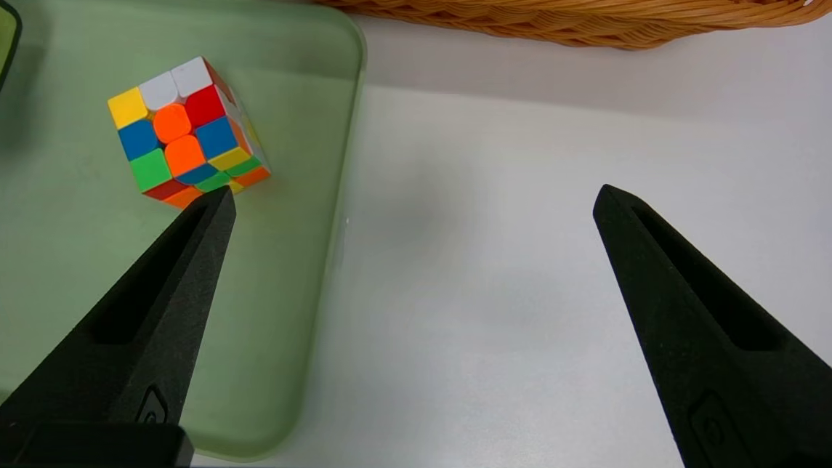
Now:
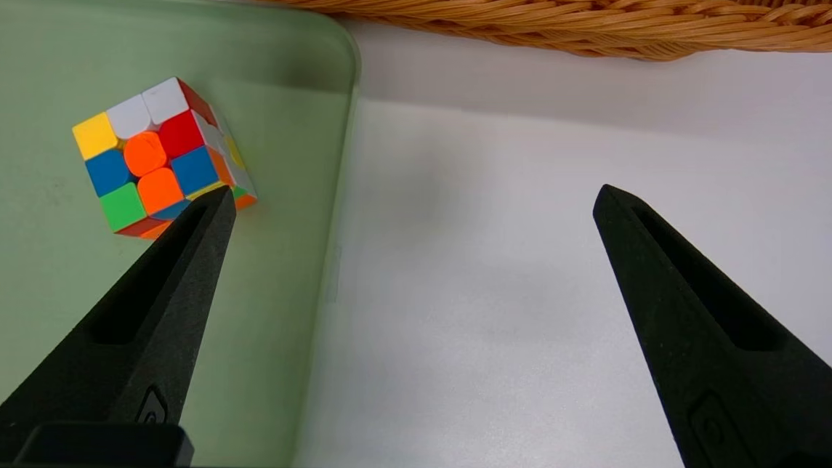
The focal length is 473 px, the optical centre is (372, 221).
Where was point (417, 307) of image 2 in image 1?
[417, 273]
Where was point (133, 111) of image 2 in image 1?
[162, 85]
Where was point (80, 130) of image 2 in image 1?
[114, 102]
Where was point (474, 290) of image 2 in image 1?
[471, 258]
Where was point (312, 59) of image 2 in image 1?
[323, 49]
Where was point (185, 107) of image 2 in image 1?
[209, 83]
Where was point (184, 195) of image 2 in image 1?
[206, 159]
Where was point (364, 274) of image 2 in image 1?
[368, 243]
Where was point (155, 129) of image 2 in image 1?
[181, 102]
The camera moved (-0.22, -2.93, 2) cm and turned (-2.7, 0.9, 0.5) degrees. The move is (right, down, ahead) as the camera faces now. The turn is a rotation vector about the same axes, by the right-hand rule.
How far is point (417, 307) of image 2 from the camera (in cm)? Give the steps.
In image 1: (417, 273)
Lens distortion: small
With the camera's turn undone = (417, 273) rotated by (2.7, -0.9, -0.5) degrees = (410, 250)
Parallax in y = 250 - 307 = -57 px
Pixels from centre = 250 - 221 = 29 px
Depth = (focal length * move down - pixels from centre * move ahead) / parallax = (473 * (-2.93) - 29 * 2) / (-57) = (-1385.89 - 58) / (-57) = -1443.89 / (-57) = 25.3 cm
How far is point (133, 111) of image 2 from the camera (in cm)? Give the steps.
In image 1: (162, 85)
Lens distortion: small
With the camera's turn undone = (162, 85) rotated by (2.7, -0.9, -0.5) degrees = (149, 61)
Parallax in y = 61 - 111 = -50 px
Pixels from centre = 61 - 221 = -160 px
Depth = (focal length * move down - pixels from centre * move ahead) / parallax = (473 * (-2.93) - (-160) * 2) / (-50) = (-1385.89 - (-320)) / (-50) = -1065.89 / (-50) = 21.3 cm
